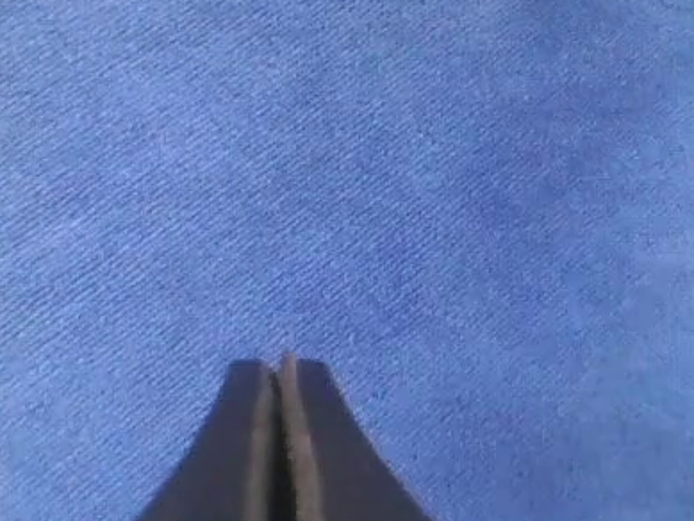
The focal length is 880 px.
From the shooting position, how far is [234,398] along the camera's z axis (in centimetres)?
10.3

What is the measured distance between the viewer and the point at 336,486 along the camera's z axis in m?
0.086

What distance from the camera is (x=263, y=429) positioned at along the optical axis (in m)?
0.097

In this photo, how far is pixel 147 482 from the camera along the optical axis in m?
0.151
